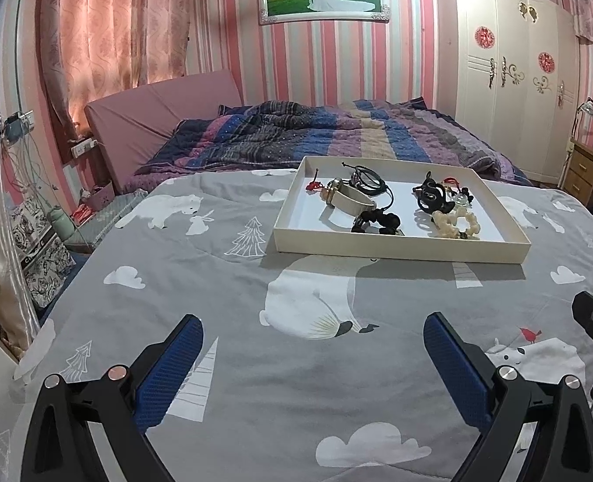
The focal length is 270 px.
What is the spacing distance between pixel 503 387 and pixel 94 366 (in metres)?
0.310

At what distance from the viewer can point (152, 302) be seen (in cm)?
26.3

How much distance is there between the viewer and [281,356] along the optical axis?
21.3 cm

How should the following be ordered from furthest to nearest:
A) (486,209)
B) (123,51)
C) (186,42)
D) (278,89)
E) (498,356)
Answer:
(278,89) → (186,42) → (123,51) → (486,209) → (498,356)

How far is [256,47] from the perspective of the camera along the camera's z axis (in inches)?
93.63

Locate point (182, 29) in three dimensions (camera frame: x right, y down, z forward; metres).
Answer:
(-0.956, -1.712, 1.548)

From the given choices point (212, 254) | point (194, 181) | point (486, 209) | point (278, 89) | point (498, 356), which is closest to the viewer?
point (498, 356)

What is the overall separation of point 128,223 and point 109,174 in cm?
119.5

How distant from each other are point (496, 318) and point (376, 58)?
291.0cm

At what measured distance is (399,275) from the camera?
277 millimetres

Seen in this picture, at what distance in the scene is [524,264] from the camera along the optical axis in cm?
26.4

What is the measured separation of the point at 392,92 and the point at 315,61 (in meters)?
0.885

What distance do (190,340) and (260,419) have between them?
0.116 m

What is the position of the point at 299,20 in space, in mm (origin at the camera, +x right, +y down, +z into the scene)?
(-6, -2284, 2116)

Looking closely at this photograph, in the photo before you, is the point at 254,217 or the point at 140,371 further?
the point at 254,217

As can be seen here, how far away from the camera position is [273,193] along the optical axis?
441 millimetres

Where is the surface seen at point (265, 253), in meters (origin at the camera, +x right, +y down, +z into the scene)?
(-0.037, 0.015, 0.322)

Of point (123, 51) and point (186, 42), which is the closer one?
point (123, 51)

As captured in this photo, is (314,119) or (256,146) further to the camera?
(314,119)

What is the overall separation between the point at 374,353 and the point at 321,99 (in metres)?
2.951

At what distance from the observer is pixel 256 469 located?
0.442ft

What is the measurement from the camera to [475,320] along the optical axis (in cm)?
21.6

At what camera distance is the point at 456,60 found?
167.3 centimetres
